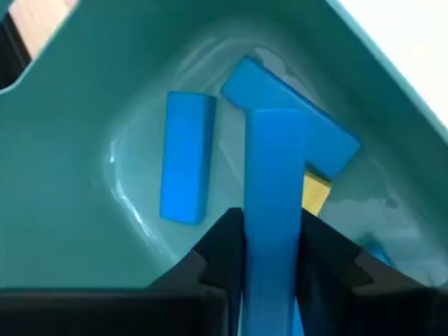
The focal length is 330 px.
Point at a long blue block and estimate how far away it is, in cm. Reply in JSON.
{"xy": [273, 183], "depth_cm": 8.1}
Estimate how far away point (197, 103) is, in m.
0.18
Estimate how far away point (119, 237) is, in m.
0.21
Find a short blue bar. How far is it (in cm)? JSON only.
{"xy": [187, 155], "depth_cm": 18.8}
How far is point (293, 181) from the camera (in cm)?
8.1
